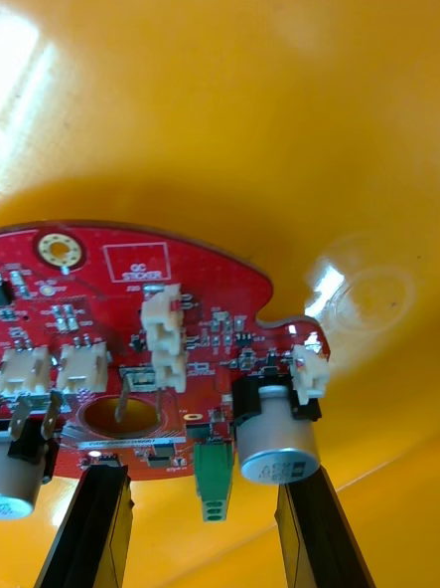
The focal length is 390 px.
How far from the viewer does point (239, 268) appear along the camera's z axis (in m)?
0.06

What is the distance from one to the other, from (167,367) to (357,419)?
0.218 ft

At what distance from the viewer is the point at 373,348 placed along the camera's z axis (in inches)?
3.73

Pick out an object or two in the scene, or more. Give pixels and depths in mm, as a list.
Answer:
- round red circuit board (129,302): 66 mm
- little green connector (214,477): 98 mm
- silver capacitor (279,452): 72 mm

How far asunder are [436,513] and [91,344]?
0.353ft

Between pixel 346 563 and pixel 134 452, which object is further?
pixel 134 452

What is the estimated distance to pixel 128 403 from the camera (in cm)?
9.0

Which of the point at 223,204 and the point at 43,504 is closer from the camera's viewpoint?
the point at 223,204

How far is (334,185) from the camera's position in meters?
0.07

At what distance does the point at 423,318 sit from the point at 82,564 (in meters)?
0.09

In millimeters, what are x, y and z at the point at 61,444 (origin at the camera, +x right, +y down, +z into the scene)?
(-41, 39, 99)

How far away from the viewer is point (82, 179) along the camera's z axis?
0.222 feet

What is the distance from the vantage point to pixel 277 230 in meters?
0.07

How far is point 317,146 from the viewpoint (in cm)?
6.7

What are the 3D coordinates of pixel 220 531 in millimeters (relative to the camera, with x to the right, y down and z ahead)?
(0, 88, 144)

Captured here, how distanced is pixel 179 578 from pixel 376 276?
0.516 feet

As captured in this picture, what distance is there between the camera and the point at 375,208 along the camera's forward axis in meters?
0.07
